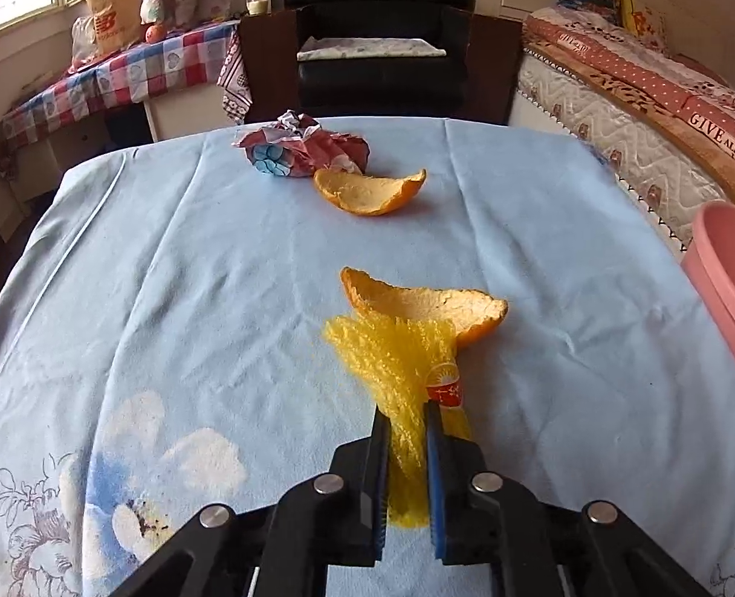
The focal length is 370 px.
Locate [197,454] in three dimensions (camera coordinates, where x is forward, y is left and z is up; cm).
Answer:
(13.1, 7.1, -6.1)

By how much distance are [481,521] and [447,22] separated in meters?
1.599

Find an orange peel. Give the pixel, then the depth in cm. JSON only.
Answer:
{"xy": [429, 306], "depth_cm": 16.3}

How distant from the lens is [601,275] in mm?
193

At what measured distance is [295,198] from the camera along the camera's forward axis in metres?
0.242

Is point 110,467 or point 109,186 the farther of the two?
point 109,186

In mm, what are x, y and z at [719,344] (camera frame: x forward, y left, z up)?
(143, -204, -23)

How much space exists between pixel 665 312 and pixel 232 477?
9.56 inches

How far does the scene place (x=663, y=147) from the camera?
533 mm

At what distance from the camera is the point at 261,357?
16.2cm

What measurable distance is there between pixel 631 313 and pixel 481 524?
17.0cm

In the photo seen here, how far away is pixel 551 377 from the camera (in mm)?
149

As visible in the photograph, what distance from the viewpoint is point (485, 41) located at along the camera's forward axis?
968 millimetres

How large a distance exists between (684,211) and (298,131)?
2.310 ft

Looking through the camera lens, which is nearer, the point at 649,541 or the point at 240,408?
the point at 649,541

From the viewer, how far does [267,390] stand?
5.94 inches

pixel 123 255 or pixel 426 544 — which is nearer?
pixel 426 544

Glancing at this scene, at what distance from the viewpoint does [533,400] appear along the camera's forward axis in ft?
0.468
